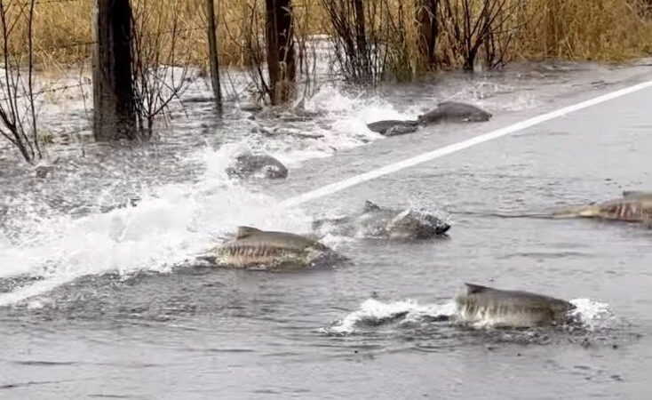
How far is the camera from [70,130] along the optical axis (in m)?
14.0

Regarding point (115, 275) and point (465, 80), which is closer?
point (115, 275)

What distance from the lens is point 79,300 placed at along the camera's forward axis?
744 centimetres

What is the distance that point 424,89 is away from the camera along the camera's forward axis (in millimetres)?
16875

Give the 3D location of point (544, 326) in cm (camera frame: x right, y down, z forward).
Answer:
(99, 58, 673)

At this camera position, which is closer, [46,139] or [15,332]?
[15,332]

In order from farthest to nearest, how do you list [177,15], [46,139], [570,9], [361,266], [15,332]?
1. [570,9]
2. [177,15]
3. [46,139]
4. [361,266]
5. [15,332]

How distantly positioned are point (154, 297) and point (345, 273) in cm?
109

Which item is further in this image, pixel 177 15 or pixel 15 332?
pixel 177 15

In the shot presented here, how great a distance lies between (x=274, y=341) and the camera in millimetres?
6695

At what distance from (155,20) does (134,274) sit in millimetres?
10083

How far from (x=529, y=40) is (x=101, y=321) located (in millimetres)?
14094

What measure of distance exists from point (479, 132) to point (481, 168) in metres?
2.10

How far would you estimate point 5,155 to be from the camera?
40.6 ft

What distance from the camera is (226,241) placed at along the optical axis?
8.59 metres

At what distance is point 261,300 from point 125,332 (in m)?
0.82

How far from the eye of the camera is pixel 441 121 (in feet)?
46.3

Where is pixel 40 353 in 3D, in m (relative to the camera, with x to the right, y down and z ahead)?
(-1.27, 0.68, 6.55)

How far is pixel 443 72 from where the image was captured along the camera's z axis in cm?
1842

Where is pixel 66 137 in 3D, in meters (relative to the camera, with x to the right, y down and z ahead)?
(-2.38, -0.57, 13.50)

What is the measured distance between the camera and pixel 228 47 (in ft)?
60.2

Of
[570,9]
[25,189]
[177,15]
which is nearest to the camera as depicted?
[25,189]

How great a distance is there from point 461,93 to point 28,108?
528 cm
